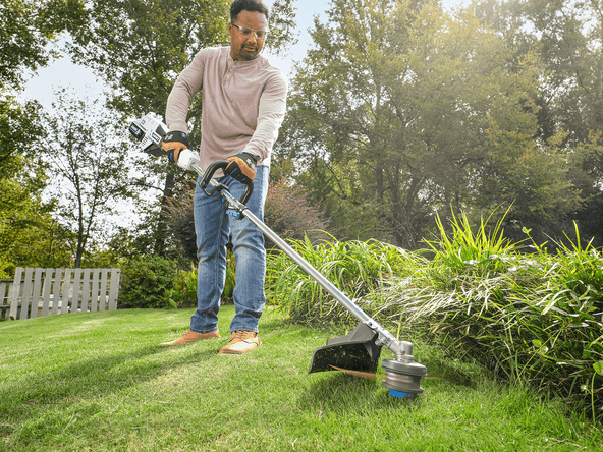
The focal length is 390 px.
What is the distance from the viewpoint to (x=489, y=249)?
8.37ft

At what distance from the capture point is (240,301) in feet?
9.04

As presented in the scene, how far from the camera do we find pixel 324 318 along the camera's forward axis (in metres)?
3.34

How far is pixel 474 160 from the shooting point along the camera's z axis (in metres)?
16.6

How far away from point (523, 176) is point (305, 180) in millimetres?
9309

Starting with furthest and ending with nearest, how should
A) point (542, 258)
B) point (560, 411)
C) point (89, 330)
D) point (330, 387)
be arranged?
point (89, 330), point (542, 258), point (330, 387), point (560, 411)

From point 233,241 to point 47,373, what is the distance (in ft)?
4.21

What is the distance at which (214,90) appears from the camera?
10.3 feet

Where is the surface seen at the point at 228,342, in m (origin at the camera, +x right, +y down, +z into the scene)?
(-0.50, 0.81, 2.81)

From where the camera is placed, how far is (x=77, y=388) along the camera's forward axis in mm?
1971

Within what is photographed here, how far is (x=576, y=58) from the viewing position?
18.1 metres

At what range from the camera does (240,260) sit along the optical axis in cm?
282

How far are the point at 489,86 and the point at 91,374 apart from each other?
16727mm

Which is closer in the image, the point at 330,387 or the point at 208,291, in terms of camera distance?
the point at 330,387

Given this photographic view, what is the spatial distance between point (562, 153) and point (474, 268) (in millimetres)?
17364

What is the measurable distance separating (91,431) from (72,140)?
16.4m

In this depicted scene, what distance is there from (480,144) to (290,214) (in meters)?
12.0

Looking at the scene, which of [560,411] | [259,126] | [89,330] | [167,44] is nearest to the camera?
[560,411]

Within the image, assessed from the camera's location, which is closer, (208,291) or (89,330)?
(208,291)

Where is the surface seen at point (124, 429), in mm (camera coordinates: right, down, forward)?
(-649, 747, 1521)

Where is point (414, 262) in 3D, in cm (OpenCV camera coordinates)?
(98, 31, 339)

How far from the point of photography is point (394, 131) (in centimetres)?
1667

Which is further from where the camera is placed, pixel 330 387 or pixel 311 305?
pixel 311 305
